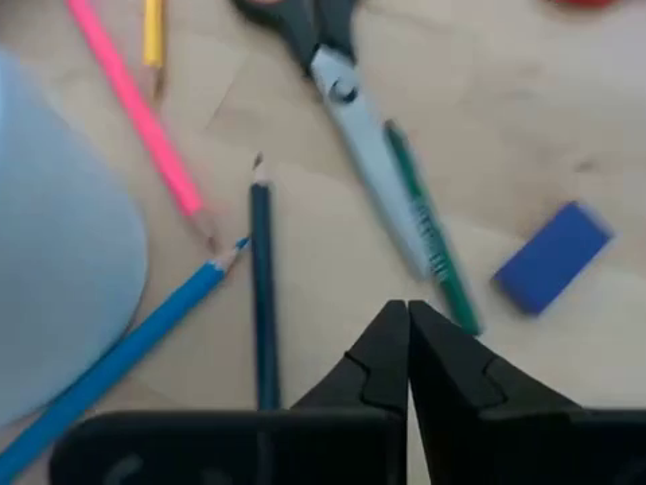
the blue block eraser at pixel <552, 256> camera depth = 14.7 cm
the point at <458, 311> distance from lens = 14.4 cm
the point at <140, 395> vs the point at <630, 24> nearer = The point at <140, 395>
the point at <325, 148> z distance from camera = 17.2 cm
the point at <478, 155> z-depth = 16.9 cm
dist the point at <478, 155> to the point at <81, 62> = 17.0 cm
